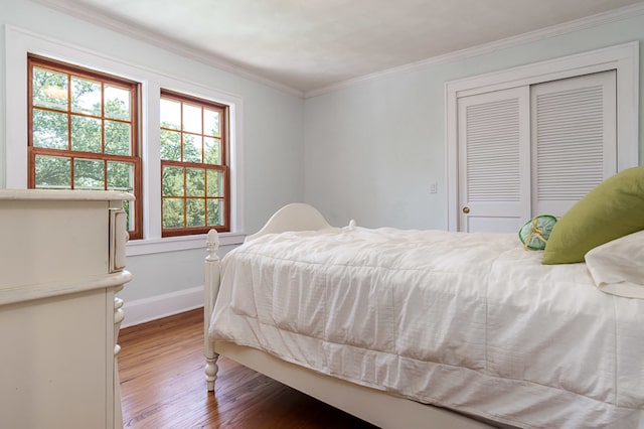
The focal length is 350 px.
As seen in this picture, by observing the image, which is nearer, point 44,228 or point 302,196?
point 44,228

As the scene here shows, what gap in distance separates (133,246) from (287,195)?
1.95 m

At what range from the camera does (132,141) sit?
3021 millimetres

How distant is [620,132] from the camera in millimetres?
2766

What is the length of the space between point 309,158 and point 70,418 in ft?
13.2

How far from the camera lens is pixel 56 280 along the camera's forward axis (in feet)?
2.40

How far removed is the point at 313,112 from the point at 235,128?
1200 millimetres

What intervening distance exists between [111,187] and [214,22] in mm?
1572

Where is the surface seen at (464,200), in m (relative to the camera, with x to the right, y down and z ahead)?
(1.42, -0.14, 3.48)

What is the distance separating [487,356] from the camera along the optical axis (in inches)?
37.9

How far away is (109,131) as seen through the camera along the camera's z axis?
2.87 meters

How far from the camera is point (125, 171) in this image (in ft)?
9.77

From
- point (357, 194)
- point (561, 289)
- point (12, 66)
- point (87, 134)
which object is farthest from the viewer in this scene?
point (357, 194)

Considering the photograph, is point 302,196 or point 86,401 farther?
point 302,196

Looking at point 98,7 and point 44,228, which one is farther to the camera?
point 98,7

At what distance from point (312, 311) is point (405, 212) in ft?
8.72

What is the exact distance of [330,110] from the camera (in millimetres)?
4371

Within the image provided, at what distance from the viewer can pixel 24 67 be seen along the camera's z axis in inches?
92.7

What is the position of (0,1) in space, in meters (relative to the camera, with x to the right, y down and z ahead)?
(-2.07, -1.37, 2.26)

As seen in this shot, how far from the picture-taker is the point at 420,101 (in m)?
3.68

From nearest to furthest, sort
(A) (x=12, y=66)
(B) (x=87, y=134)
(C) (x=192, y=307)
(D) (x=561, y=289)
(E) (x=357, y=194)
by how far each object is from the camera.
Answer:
(D) (x=561, y=289) < (A) (x=12, y=66) < (B) (x=87, y=134) < (C) (x=192, y=307) < (E) (x=357, y=194)

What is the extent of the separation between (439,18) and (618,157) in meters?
1.80

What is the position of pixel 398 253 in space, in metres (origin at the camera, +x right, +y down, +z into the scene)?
(0.28, 0.14, 1.29)
